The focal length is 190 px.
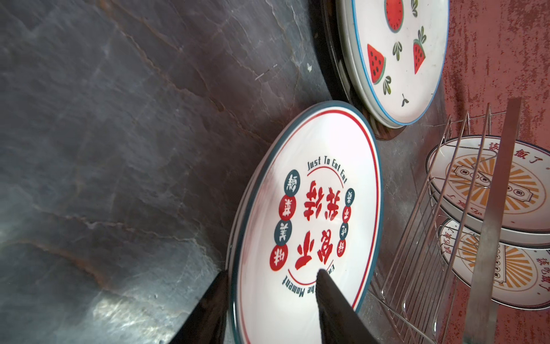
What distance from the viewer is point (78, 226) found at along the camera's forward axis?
88 mm

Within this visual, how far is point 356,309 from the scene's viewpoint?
20.6 centimetres

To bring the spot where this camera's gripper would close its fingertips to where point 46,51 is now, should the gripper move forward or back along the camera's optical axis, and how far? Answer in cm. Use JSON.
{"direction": "back", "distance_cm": 1.7}

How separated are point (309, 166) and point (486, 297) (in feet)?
0.659

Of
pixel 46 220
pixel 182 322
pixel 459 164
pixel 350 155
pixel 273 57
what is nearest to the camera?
pixel 46 220

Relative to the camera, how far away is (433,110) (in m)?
0.403

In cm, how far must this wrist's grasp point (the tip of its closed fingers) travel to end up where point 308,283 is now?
8.9

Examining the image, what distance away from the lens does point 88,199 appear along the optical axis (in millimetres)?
89

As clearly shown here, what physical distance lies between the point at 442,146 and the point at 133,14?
465 millimetres

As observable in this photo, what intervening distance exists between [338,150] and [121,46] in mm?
155

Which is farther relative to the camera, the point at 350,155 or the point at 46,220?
the point at 350,155

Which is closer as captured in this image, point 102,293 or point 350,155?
point 102,293

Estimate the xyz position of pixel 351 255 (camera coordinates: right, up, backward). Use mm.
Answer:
(84, -84, -206)

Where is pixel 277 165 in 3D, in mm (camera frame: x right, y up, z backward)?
(3, 3, -127)

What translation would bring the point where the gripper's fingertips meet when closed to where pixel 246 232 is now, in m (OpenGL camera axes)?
(-0.014, 0.020, -0.007)

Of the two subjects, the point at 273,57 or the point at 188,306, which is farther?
the point at 273,57

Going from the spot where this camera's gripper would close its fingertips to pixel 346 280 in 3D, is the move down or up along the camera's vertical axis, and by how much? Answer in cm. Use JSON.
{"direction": "down", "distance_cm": 5.6}

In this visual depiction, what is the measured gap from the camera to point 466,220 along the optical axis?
0.966ft

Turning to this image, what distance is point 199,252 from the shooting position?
4.83 inches

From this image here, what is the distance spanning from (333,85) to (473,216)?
273 millimetres

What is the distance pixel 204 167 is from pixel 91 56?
0.069 meters

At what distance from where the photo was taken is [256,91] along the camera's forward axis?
0.140 m

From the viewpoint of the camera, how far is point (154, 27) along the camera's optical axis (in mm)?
100

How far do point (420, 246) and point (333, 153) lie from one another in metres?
0.397

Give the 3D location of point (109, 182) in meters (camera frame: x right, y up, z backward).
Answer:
(-0.079, -0.005, -0.093)

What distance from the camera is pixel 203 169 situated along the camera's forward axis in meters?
0.120

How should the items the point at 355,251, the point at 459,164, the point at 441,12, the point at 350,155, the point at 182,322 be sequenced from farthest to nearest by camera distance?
1. the point at 459,164
2. the point at 441,12
3. the point at 355,251
4. the point at 350,155
5. the point at 182,322
